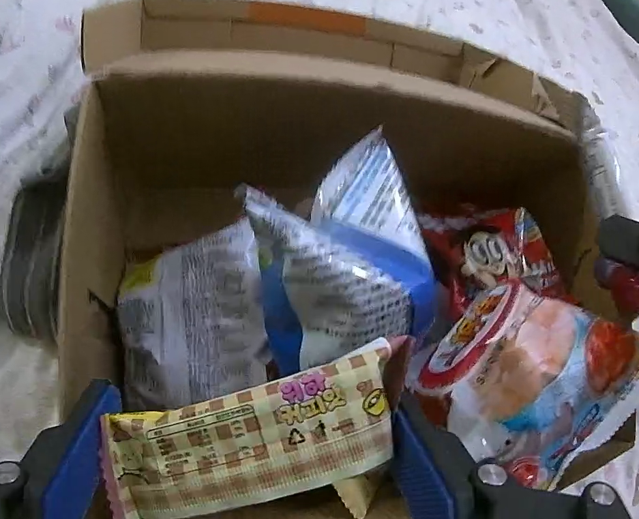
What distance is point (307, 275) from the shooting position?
0.126 metres

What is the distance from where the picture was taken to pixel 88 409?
86 mm

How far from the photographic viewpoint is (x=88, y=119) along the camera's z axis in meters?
0.136

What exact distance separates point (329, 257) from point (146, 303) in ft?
0.306

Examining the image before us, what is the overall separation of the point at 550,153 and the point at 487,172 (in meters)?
0.045

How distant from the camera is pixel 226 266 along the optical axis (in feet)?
0.558

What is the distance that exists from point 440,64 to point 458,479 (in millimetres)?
368

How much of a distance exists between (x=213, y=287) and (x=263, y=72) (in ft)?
0.300

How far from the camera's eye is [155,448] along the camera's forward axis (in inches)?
3.70

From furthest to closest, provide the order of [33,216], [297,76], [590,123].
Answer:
1. [590,123]
2. [33,216]
3. [297,76]

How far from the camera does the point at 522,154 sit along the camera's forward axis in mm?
230

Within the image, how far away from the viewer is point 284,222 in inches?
4.89

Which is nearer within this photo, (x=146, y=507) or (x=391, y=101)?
(x=146, y=507)

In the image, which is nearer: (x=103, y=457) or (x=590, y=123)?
(x=103, y=457)

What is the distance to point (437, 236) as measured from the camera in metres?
0.231

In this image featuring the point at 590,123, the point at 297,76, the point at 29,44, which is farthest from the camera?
the point at 29,44

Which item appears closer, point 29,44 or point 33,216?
point 33,216

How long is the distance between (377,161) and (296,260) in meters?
0.066

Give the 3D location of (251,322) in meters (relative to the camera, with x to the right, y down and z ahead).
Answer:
(-0.027, 0.025, 0.166)

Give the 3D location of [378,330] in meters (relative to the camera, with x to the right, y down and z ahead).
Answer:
(0.019, 0.022, 0.132)

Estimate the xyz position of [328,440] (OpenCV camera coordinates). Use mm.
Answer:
(3, 44, 96)

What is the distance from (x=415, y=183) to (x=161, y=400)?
7.72 inches

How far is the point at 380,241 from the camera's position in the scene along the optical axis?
0.481 ft
